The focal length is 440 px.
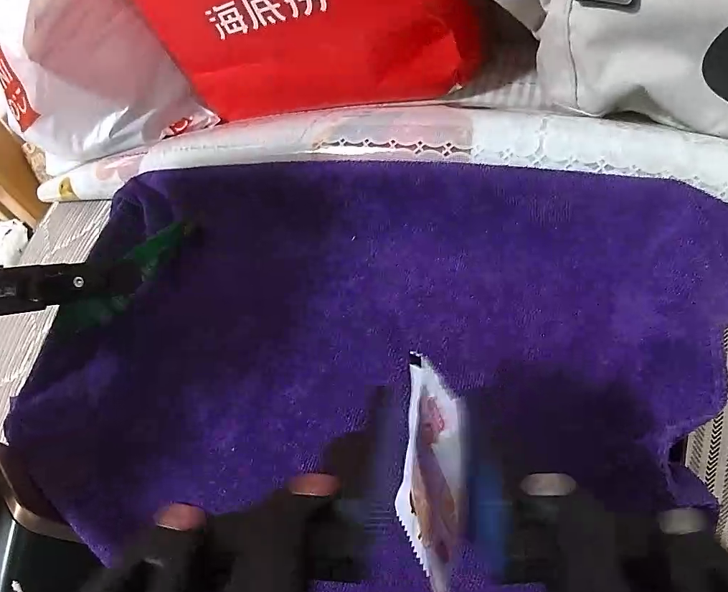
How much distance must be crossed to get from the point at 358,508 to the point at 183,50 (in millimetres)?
339

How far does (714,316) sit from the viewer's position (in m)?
0.105

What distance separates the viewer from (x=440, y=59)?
0.230 m

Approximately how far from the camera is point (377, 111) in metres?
0.220

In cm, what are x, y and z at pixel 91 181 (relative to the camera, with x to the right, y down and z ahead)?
(-25.5, -10.1, 34.2)

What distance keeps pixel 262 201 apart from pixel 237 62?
12.8 cm

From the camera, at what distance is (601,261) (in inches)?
5.89

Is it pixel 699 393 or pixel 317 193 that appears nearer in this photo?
pixel 699 393

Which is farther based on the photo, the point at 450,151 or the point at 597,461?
the point at 450,151

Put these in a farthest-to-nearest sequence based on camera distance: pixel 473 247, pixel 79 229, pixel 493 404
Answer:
pixel 79 229
pixel 473 247
pixel 493 404

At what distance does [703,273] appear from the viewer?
0.116 m

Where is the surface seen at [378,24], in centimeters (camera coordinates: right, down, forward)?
(0.3, -15.4, 21.8)

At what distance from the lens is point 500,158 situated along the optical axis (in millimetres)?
172

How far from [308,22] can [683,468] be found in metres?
0.282

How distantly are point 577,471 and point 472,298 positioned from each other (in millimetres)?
81

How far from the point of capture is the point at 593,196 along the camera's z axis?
0.150 m

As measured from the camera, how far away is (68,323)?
238mm
